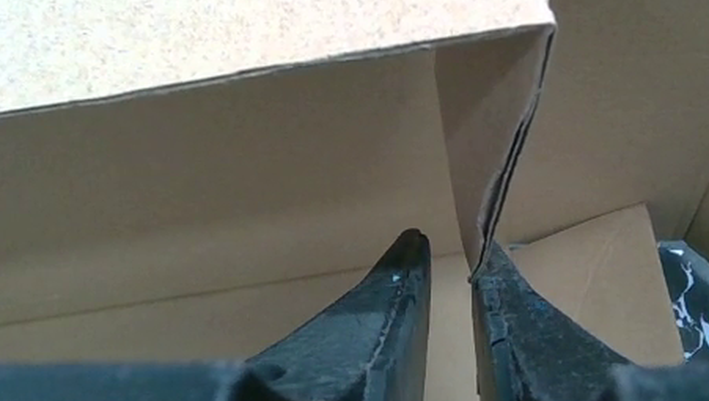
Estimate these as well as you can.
- Could you estimate how far point <514, 301> is from the camera?
(a) 103 mm
(b) 154 mm
- (a)
- the depth at point <216, 241>?
(a) 233 mm
(b) 345 mm
- (a)
- If I'm looking through this camera, how far away is point <18, 73>?
(a) 94 mm
(b) 60 mm
- (a)
- Estimate how far point <180, 357> lies from point <514, 301> in the physical scene.
(a) 111 mm
(b) 191 mm
- (b)
- the depth at point <57, 242>?
(a) 333 mm
(b) 488 mm
(c) 227 mm
- (c)
